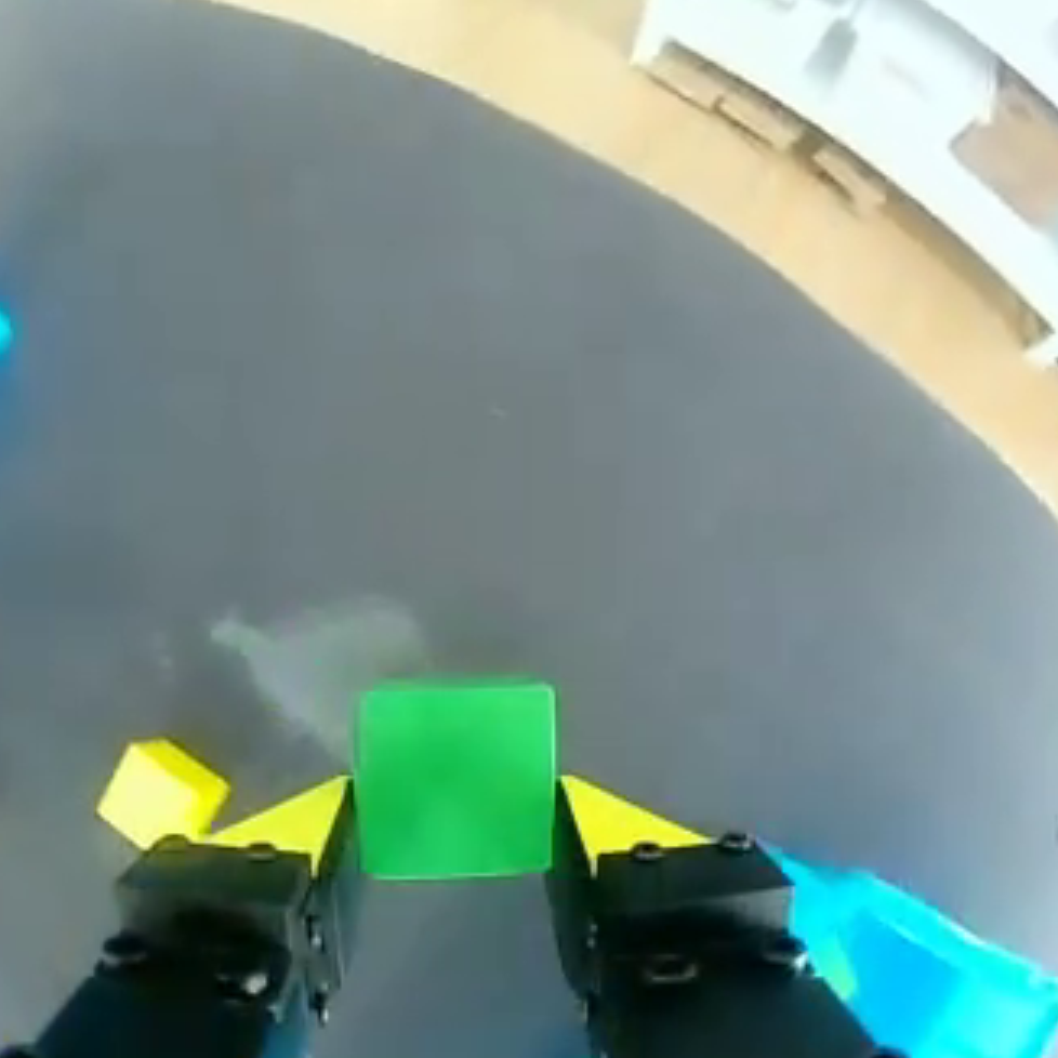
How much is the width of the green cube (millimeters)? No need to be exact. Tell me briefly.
29 mm wide.
